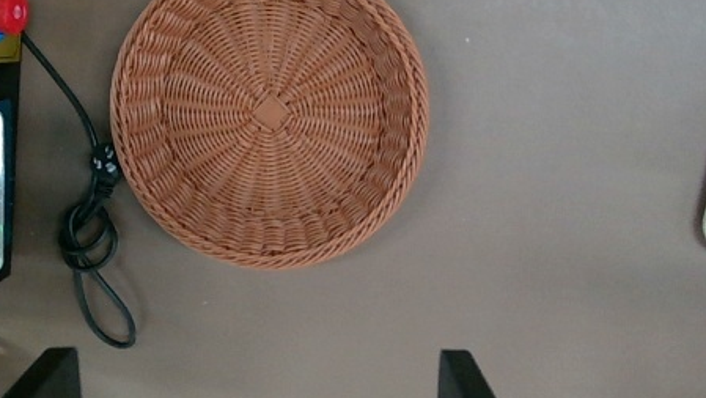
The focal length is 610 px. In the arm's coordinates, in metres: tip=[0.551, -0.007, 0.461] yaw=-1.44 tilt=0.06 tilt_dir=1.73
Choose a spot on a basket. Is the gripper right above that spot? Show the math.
Basket: pixel (268, 96)
Spot straight below the gripper: (321, 141)
Offset right in the image: about -0.052 m
Offset up in the image: about 0.044 m
Image right, in the arm's axes = (cos(yaw), sin(yaw)) = (cos(-1.44), sin(-1.44)) = (0.130, -0.991)
Image up, in the arm's axes = (-sin(yaw), cos(yaw)) = (0.991, 0.130)
Move = offset right * image right + offset up * image up = -0.052 * (0.130, -0.991) + 0.044 * (0.991, 0.130) = (0.037, 0.057) m
New position = tip + move = (0.551, -0.007) + (0.037, 0.057) = (0.588, 0.050) m
Distance to move = sqrt(0.037^2 + 0.057^2) = 0.068 m
Lined up (within 0.02 m)? 0.068 >= 0.02, so no
